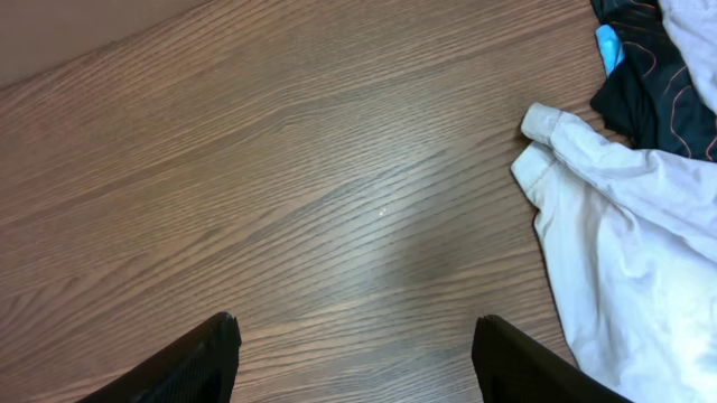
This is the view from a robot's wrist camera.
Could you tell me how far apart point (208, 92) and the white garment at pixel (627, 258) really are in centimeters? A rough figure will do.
I get 45 cm.
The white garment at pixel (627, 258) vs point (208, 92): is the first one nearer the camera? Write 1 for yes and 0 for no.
1
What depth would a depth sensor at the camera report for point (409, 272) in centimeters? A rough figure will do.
That's 37 cm.
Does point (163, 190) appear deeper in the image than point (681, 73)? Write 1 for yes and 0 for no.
1
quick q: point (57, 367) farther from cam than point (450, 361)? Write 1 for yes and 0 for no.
1
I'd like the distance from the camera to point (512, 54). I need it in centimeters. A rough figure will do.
It's roughly 37 cm from the lens.
